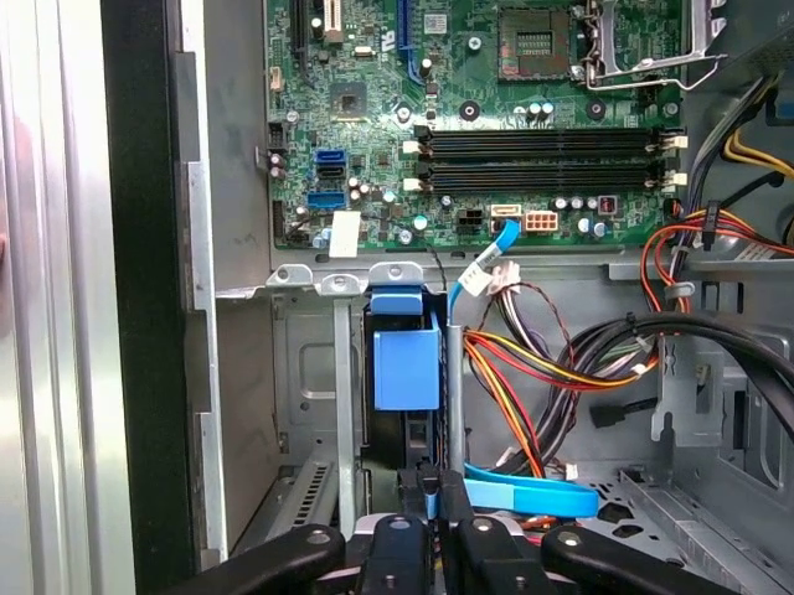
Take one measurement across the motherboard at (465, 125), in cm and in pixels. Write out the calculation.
True size ≈ 24.3 cm
Edges: (268, 125), (679, 125)
Apparent size = 679 - 268 = 411 px
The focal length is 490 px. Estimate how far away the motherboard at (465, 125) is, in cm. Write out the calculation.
Distance from the camera = focal length × true size / apparent size = 490 × 24.3 / 411 = 29.0 cm
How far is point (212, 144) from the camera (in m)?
0.217
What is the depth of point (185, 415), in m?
0.146
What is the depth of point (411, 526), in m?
0.113
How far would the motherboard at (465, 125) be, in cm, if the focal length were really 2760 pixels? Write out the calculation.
Distance from the camera = focal length × true size / apparent size = 2760 × 24.3 / 411 = 163.2 cm
